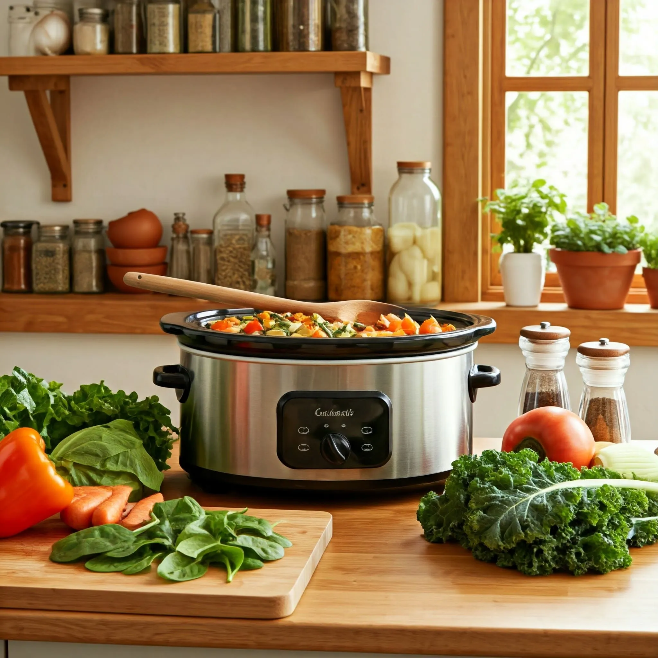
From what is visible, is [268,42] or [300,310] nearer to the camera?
[300,310]

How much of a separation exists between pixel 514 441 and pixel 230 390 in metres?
0.37

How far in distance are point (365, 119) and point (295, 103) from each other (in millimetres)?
251

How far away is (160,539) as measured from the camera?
966mm

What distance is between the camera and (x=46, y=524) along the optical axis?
3.55 ft

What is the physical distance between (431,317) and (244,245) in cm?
137

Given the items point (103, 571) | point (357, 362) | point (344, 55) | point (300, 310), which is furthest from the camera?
point (344, 55)

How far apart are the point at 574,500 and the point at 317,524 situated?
0.94 feet

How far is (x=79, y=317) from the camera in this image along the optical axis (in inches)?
106

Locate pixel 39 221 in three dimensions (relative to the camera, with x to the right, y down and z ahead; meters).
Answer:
(-0.89, -0.33, 2.88)

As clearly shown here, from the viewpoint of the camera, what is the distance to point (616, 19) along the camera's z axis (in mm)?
2613

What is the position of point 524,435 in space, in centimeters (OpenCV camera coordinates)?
(25, 14, 120)

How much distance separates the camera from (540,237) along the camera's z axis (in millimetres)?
2553

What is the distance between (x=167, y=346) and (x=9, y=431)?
153 centimetres

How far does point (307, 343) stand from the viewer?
3.68 ft

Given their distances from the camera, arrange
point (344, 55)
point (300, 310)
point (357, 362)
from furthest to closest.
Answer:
point (344, 55)
point (300, 310)
point (357, 362)

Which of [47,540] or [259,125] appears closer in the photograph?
[47,540]

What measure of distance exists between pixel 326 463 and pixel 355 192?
161cm

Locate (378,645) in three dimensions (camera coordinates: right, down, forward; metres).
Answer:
(0.05, 0.29, 0.86)

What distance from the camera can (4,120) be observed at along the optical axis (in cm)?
286

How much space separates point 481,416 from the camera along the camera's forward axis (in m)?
2.60

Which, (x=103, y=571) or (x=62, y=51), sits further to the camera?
(x=62, y=51)

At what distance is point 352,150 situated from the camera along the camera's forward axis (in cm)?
263
